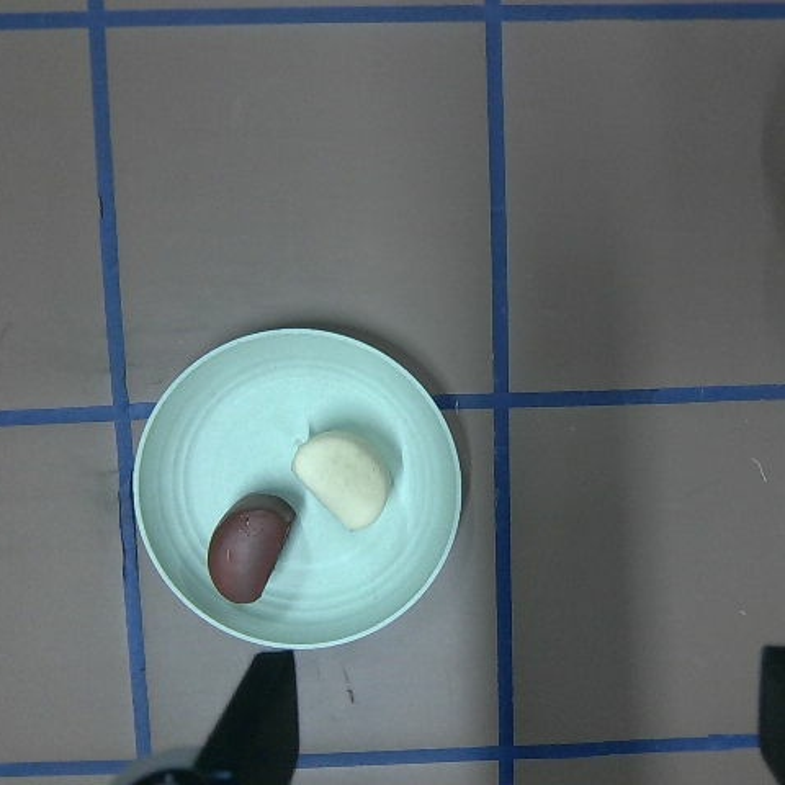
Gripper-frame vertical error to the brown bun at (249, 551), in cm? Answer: 6.6 down
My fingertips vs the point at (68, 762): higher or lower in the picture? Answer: higher
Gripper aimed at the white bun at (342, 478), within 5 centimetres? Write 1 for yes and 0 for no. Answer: 0
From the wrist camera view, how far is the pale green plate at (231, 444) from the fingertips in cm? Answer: 36.2
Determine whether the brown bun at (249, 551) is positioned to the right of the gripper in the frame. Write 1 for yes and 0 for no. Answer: 0
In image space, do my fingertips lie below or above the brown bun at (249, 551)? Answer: below
